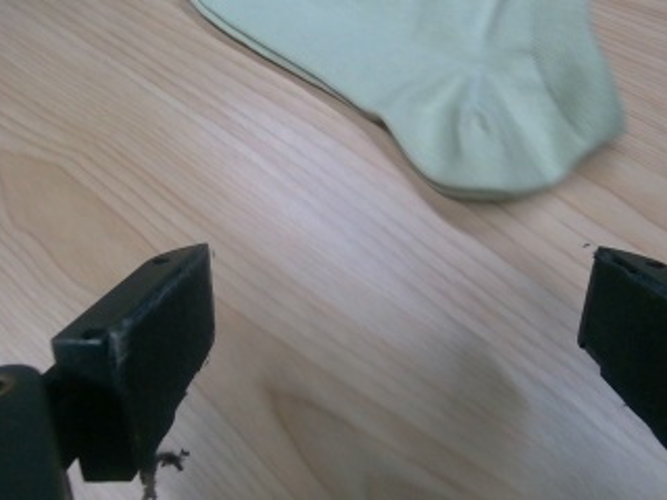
Prompt: Measured from the camera, is point (136, 330) farther than point (484, 440)? Return a boolean.
Response: false

Prompt: Which is farther out, point (384, 317) or point (203, 190)? Tell me briefly.
Response: Point (203, 190), by depth.

Prompt: I need the actual distance from point (484, 440) to point (203, 190), not the on-screen one. Tell me briefly.
Response: Close to 11.1 cm.

Prompt: Tell me: point (246, 357) or point (557, 138), which is nearer the camera? Answer in a sentence.
Response: Point (246, 357) is in front.

Prompt: How far off is point (294, 111) from whoever took this picture? Tell me briefly.
Response: Looks like 16.3 cm.

